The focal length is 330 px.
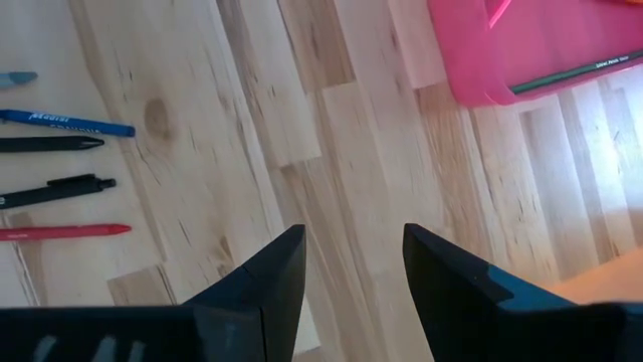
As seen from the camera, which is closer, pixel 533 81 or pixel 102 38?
pixel 102 38

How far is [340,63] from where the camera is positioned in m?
0.26

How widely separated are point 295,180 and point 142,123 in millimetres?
118

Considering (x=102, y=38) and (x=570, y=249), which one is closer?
(x=102, y=38)

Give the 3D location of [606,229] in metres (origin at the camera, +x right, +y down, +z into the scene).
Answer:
(0.262, 0.044, 0.303)

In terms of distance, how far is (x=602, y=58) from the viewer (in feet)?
0.98

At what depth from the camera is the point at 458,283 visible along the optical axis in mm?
71

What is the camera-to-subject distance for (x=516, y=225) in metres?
0.29

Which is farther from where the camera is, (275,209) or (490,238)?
(490,238)

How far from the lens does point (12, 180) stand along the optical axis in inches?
8.60

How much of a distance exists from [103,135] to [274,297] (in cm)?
22.7

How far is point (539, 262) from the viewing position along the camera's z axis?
292 mm

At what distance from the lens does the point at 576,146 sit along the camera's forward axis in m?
0.30

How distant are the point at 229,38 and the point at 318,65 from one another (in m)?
0.07

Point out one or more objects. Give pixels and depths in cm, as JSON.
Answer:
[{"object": "pink shallow plastic tray", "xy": [543, 45], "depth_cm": 28.7}]

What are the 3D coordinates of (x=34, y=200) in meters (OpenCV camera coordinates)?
(-0.199, 0.012, 0.219)

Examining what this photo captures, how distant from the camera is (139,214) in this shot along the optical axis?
233 mm

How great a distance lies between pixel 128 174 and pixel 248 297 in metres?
0.21
